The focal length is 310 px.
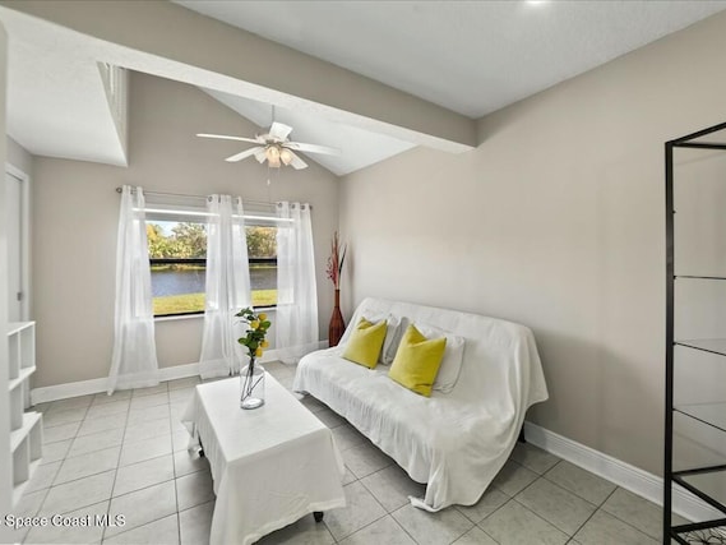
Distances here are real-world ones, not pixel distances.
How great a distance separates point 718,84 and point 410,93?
1707 mm

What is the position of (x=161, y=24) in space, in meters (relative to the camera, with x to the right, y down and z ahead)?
(-0.98, -1.21, 1.52)

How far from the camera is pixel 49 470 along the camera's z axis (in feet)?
6.76

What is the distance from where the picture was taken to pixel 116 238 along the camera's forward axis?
336cm

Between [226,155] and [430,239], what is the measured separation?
274 cm

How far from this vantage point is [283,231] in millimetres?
4349

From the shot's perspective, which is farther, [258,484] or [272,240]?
[272,240]

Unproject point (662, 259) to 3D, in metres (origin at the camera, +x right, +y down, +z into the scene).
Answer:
(1.71, -0.07, 1.80)

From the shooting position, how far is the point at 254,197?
4132mm

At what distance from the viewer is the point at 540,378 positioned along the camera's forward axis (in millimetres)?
2211

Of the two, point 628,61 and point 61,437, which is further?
point 61,437

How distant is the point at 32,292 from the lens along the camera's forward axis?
118 inches

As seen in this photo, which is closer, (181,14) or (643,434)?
(181,14)

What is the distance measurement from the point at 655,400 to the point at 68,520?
3.35 metres

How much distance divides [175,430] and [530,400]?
276 centimetres

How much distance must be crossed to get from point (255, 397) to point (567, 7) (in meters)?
2.78

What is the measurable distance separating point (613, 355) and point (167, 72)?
3109 mm

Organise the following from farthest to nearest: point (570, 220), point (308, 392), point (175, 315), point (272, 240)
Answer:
1. point (272, 240)
2. point (175, 315)
3. point (308, 392)
4. point (570, 220)

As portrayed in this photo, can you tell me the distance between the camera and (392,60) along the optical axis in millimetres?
2006

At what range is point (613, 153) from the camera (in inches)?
78.9

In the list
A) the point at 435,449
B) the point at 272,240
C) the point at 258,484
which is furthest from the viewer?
the point at 272,240

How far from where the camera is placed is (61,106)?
2056 mm

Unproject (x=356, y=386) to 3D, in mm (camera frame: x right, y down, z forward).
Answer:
(-51, 886, 2441)
